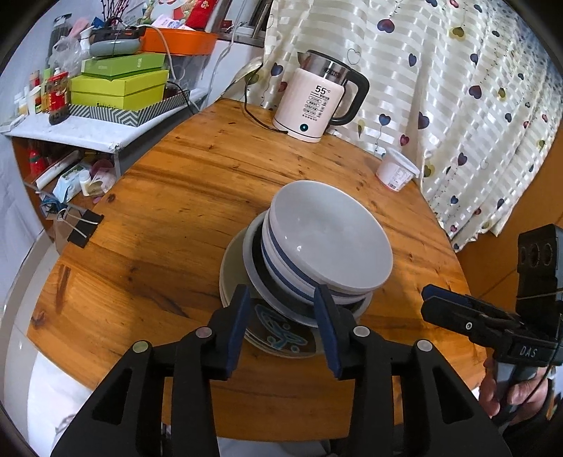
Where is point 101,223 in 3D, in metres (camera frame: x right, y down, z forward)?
(-0.212, -0.015, 0.192)

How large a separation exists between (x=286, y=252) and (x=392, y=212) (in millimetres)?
406

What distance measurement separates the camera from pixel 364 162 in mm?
596

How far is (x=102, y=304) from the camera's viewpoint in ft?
0.47

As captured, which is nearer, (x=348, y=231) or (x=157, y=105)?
(x=348, y=231)

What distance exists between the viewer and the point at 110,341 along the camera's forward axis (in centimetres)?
12.9

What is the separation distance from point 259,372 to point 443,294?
0.20 meters

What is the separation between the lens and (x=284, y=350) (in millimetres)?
154

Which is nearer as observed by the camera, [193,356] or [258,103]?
[193,356]

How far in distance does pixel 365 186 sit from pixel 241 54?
0.59m

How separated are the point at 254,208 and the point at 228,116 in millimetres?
338

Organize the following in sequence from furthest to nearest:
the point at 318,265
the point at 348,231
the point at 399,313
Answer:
the point at 399,313
the point at 348,231
the point at 318,265

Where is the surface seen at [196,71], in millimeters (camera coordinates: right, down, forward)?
(-277, -543, 522)

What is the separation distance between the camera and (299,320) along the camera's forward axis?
147mm

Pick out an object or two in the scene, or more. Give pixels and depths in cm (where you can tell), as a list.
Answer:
- white electric kettle [317, 102]: 44.5 cm
- round wooden table [176, 197]: 25.9 cm
- white plastic tub [397, 168]: 48.6 cm
- binder clip [84, 225]

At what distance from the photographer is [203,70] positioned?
1.805 feet

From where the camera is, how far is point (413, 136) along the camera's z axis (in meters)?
0.63

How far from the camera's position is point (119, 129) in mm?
312
